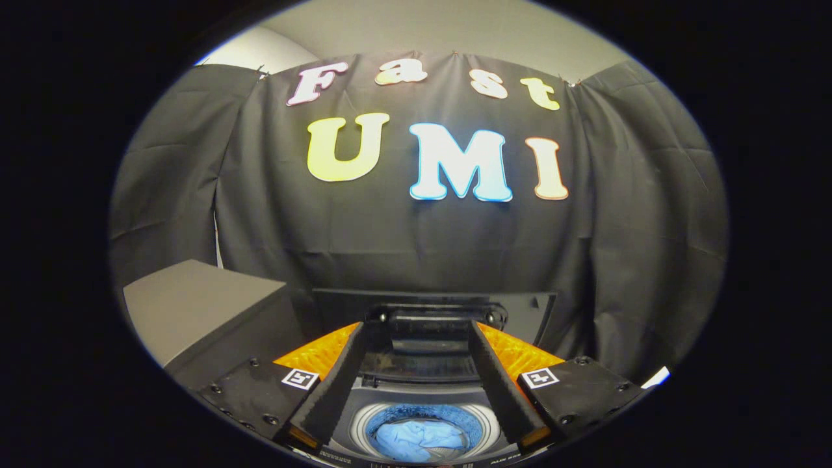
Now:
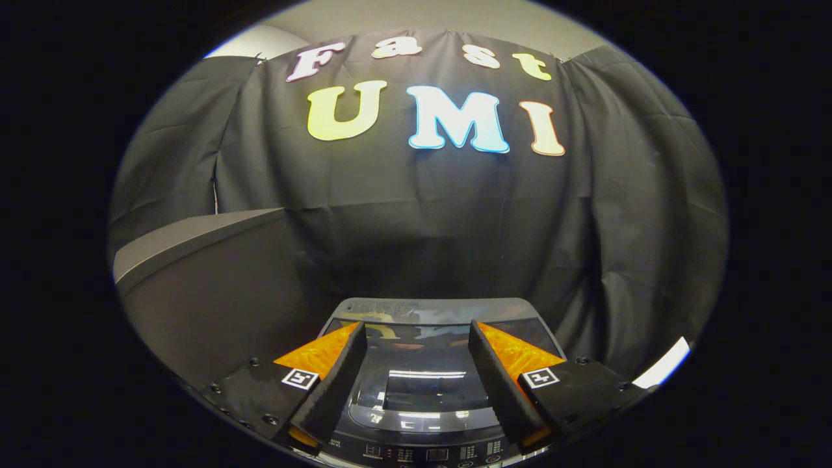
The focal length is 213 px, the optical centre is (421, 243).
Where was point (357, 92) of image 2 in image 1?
[359, 126]
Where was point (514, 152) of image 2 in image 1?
[517, 199]
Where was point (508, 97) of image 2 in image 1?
[514, 132]
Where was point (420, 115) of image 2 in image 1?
[423, 159]
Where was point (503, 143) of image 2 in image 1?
[506, 190]
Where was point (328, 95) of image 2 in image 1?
[329, 128]
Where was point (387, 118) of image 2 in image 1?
[388, 160]
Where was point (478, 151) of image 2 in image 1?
[480, 201]
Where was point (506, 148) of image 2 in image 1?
[508, 195]
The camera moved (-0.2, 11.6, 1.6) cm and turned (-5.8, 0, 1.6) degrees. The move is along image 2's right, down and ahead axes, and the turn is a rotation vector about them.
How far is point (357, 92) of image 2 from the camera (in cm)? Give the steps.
Match in image 1: (359, 126)
Lens distortion: too large to triangulate
Depth by eye ≈ 59.6 cm
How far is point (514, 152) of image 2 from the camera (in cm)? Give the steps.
Match in image 1: (517, 199)
Lens distortion: too large to triangulate
Depth by eye ≈ 64.6 cm
